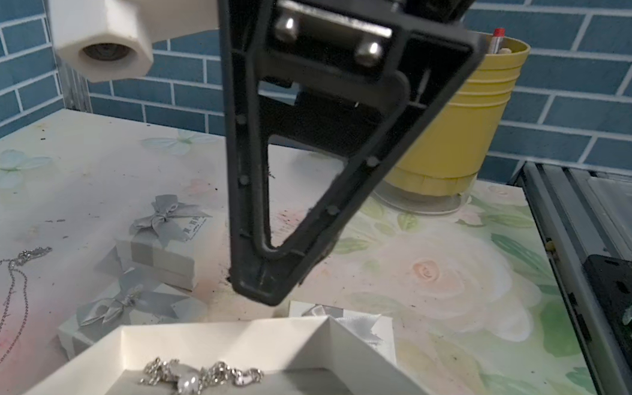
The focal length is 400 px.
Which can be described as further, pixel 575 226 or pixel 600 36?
pixel 600 36

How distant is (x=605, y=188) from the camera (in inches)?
22.95

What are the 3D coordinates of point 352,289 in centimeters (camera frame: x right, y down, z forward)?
(2.8, 7.6, 36.1)

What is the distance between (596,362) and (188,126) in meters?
0.593

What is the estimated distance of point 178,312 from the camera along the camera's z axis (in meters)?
0.257

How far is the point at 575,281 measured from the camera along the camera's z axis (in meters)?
0.425

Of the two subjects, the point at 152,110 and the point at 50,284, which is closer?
the point at 50,284

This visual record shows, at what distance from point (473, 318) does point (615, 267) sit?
16.2 centimetres

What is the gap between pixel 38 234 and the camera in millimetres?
350

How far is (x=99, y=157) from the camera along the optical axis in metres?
0.493

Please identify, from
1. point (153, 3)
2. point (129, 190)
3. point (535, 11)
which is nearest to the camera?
point (153, 3)

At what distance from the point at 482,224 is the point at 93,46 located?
0.435 metres

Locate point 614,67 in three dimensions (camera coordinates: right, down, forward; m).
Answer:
(0.329, -0.135, 0.574)

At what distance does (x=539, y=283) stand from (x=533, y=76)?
27.9 centimetres

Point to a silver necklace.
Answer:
[197, 377]

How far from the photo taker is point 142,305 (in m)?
0.253

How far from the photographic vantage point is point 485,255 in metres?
0.435

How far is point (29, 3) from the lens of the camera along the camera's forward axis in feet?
1.864
